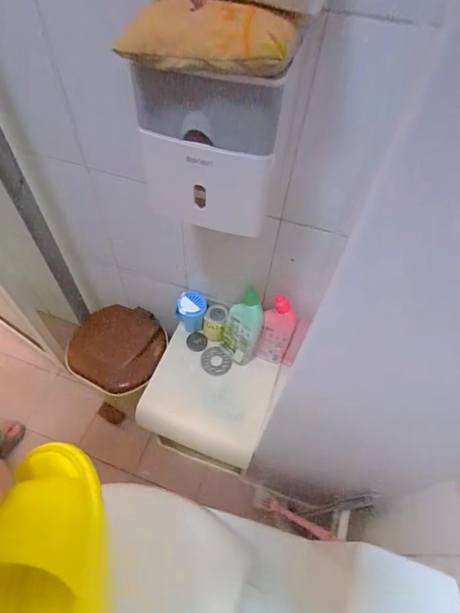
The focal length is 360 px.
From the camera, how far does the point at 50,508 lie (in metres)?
0.35

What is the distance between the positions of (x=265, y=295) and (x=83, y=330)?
20.19 inches

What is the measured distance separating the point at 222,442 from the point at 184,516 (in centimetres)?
19.1

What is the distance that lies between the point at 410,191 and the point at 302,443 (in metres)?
0.60

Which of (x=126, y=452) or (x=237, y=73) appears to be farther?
(x=126, y=452)

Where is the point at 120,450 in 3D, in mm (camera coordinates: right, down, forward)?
(-346, 455, 1109)

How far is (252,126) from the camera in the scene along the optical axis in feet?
1.41

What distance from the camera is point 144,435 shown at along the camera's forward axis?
112.4 centimetres

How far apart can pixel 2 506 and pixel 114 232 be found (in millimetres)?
645

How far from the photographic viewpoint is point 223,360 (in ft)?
3.05

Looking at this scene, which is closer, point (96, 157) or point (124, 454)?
point (96, 157)

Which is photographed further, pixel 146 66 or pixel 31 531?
pixel 146 66

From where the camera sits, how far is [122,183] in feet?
2.33

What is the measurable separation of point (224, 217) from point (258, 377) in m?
0.41

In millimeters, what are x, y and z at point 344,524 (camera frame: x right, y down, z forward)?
(273, 524, 860)

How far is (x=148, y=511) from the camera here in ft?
2.22

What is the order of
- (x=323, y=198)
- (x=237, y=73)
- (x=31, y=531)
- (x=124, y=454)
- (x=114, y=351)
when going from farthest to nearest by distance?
(x=124, y=454), (x=114, y=351), (x=323, y=198), (x=237, y=73), (x=31, y=531)

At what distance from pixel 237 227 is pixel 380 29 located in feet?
1.13

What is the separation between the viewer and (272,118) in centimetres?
42.6

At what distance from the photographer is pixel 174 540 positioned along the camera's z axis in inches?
25.56

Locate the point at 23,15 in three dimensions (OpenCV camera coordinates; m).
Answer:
(-0.293, -0.412, 0.524)

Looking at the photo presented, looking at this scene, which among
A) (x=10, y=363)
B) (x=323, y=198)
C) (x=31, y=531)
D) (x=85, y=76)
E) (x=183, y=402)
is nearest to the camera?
(x=31, y=531)

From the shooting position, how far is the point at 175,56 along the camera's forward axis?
369mm
